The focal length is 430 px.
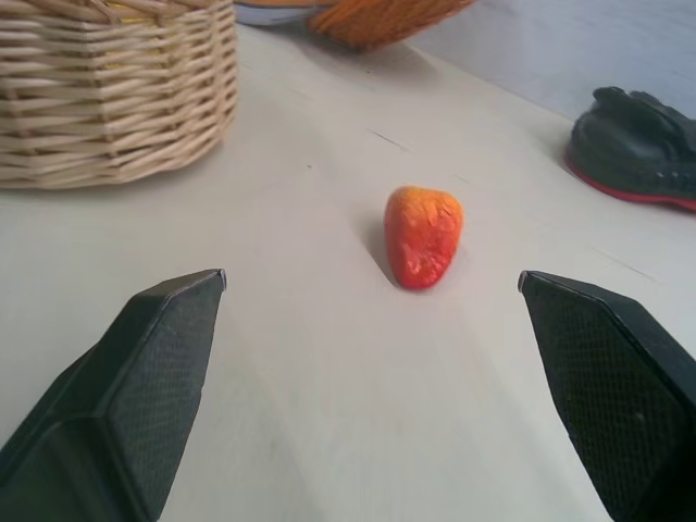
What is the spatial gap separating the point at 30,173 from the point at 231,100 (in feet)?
0.41

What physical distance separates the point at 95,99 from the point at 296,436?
0.581 feet

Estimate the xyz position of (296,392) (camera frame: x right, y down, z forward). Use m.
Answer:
(-0.020, 0.057, 0.185)

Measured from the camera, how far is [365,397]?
0.19 metres

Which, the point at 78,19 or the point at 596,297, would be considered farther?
the point at 78,19

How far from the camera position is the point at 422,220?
0.25m

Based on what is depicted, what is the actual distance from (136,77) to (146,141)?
0.03 metres

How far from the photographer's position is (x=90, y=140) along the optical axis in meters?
0.21

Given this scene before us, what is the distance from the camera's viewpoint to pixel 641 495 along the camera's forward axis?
62mm

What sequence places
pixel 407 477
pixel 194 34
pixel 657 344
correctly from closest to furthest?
pixel 657 344 < pixel 407 477 < pixel 194 34

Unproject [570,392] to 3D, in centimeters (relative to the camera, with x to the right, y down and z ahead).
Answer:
(4.3, 2.5, 8.0)

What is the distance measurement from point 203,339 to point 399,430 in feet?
0.39

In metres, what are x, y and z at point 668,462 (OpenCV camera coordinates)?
(0.044, 0.028, 0.057)

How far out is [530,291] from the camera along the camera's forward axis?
0.322ft

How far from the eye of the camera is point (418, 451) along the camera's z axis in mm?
176

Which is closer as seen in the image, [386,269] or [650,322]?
[650,322]

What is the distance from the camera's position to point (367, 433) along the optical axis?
17.8 centimetres

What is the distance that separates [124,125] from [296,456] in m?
0.17

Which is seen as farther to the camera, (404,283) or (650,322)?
(404,283)

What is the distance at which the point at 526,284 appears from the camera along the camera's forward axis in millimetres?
100

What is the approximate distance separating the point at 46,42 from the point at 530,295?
0.21m

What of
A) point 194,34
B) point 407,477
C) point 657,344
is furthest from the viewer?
point 194,34

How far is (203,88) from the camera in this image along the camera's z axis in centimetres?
24.9
